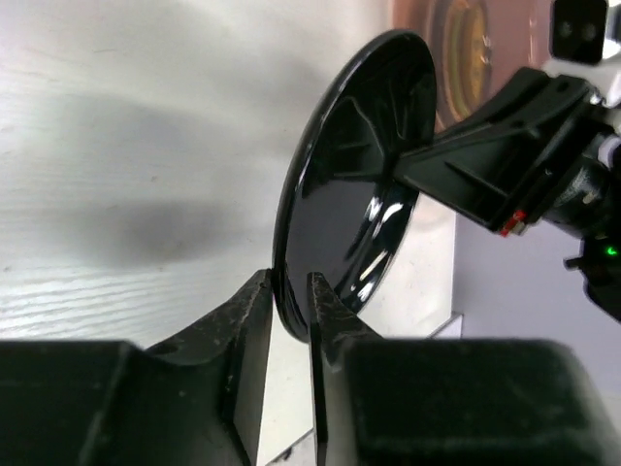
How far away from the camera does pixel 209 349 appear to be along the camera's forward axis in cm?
7.4

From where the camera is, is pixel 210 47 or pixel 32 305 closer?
pixel 32 305

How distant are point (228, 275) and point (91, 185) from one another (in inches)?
4.50

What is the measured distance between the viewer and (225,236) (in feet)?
0.913

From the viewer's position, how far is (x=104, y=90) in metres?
0.202

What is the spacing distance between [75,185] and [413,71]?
0.185 metres

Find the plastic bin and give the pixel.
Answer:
[417, 26]

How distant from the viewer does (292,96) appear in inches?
12.88

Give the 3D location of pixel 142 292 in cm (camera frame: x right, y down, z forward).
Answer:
(-9.6, 3.3, 22.7)

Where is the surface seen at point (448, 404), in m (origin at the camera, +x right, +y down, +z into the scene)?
(0.012, 0.014, 0.031)

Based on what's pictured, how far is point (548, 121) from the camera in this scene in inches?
8.82

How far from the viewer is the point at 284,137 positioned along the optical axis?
0.323 meters

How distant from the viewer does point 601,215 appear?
0.274m

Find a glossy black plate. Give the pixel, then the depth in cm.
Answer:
(349, 194), 20.9 cm

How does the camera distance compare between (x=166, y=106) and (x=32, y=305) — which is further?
(x=166, y=106)

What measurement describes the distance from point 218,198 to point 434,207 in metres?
0.470

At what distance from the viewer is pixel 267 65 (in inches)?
11.80

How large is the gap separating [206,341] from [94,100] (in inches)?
6.92

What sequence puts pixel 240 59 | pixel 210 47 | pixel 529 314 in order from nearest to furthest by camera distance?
1. pixel 210 47
2. pixel 240 59
3. pixel 529 314
